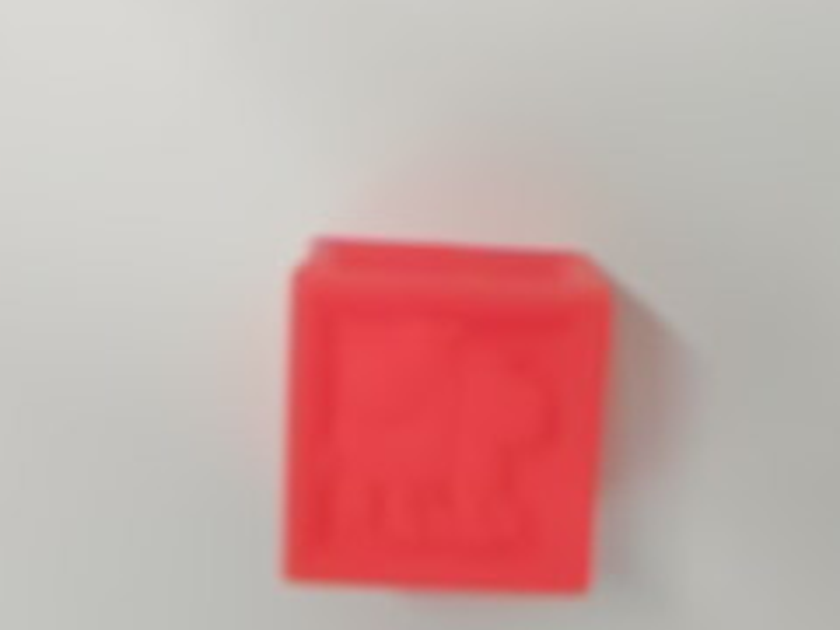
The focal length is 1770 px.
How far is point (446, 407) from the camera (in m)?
0.294
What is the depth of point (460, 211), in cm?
33.8
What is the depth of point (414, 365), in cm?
29.3
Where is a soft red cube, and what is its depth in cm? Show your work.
Pixel: (446, 442)
Edges: (292, 409), (600, 426)
Size in pixels = sqrt((600 - 292)^2 + (426 - 409)^2) = 308 px
Actual size: about 5.1 cm
Distance from the camera = focal length * actual size / size in pixels = 1770 * 5.1 / 308 = 29.3 cm
